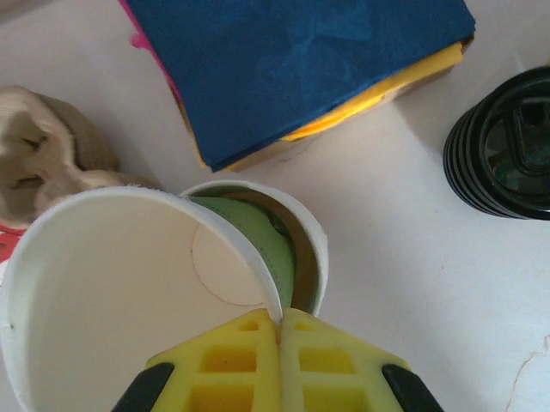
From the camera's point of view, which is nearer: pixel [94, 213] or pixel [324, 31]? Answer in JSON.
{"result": "pixel [94, 213]"}
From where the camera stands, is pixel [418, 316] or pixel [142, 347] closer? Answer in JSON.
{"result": "pixel [142, 347]"}
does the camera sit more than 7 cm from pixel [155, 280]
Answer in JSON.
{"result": true}
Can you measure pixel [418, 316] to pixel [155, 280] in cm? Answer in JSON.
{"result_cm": 23.1}
